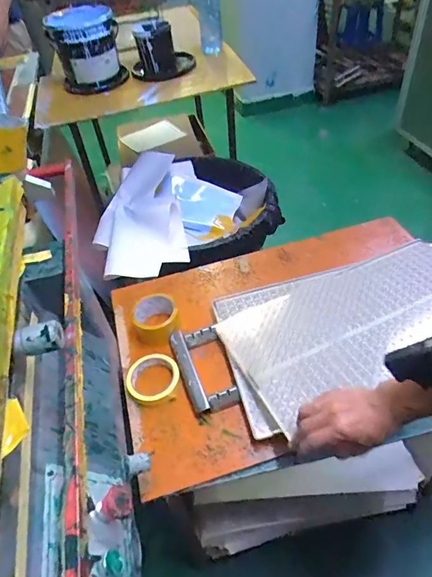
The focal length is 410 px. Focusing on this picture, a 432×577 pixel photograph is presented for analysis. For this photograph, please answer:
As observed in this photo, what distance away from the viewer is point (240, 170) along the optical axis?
4.499ft

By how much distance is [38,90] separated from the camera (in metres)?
1.332

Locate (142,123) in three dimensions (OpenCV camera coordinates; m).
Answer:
(-0.402, -0.895, 2.232)

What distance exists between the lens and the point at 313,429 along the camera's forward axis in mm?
545

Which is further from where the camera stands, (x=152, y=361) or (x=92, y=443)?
(x=152, y=361)

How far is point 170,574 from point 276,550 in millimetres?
276

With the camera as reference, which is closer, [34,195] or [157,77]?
[34,195]

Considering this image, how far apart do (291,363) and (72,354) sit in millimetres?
405

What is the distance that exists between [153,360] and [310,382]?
0.959 ft

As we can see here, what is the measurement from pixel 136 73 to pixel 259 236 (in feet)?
2.332

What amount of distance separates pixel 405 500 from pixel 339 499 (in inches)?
6.30

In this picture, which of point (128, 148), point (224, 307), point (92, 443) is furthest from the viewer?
point (128, 148)

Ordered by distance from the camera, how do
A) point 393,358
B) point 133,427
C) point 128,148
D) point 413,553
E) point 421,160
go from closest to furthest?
1. point 393,358
2. point 133,427
3. point 413,553
4. point 421,160
5. point 128,148

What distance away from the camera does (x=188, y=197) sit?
4.656 ft

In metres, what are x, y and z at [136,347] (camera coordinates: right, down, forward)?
(-0.160, 0.118, 0.825)

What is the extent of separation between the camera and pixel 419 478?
1084mm

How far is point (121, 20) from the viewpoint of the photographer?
1.658m

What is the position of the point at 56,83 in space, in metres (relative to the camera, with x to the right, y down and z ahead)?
(-0.519, -0.666, 1.331)

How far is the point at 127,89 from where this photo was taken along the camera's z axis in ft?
4.534

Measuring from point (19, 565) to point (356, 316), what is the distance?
621 millimetres

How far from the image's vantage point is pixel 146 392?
2.757ft

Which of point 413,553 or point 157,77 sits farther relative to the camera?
point 157,77

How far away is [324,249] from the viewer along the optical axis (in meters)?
0.961
